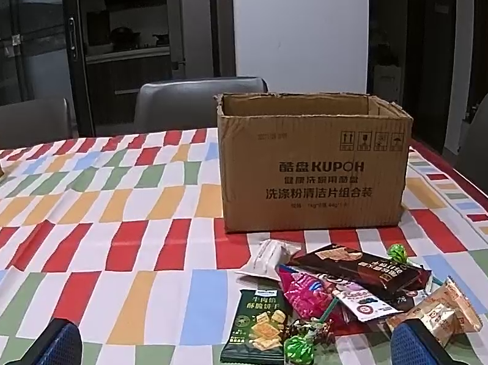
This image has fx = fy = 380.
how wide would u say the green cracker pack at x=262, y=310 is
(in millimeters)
46 mm.
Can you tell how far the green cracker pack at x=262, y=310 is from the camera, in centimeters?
34.1 cm.
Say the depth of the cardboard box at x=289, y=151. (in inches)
16.8 in.
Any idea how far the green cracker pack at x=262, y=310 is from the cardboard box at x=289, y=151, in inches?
7.4 in.
